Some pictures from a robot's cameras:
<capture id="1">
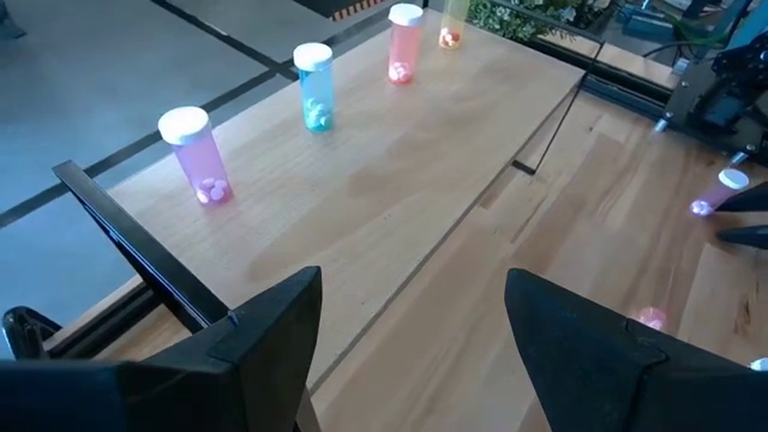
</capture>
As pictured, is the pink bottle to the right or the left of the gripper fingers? left
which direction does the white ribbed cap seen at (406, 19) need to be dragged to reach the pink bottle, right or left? left
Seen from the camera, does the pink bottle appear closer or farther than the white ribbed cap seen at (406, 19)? closer
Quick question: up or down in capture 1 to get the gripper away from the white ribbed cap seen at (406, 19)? down
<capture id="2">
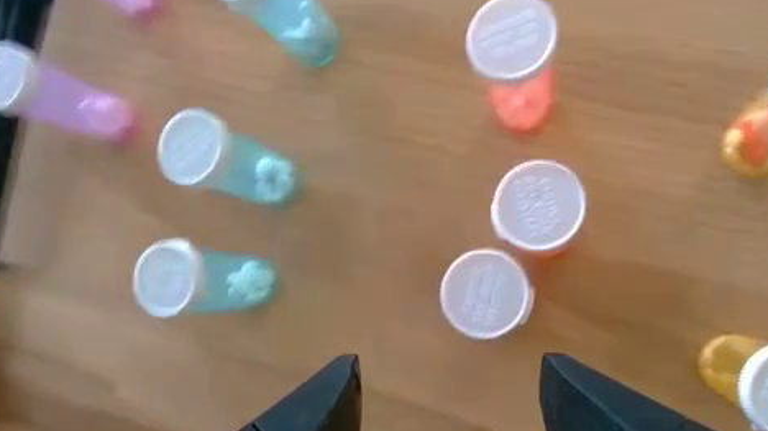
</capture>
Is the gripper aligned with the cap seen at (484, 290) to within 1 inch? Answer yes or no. yes
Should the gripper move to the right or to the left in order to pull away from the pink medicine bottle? left
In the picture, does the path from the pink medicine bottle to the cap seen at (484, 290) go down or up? down
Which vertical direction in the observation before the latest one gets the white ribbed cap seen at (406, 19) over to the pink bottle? down
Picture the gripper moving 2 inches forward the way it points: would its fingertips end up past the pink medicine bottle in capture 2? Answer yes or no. no
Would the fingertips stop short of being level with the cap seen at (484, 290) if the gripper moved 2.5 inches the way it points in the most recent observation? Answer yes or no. no
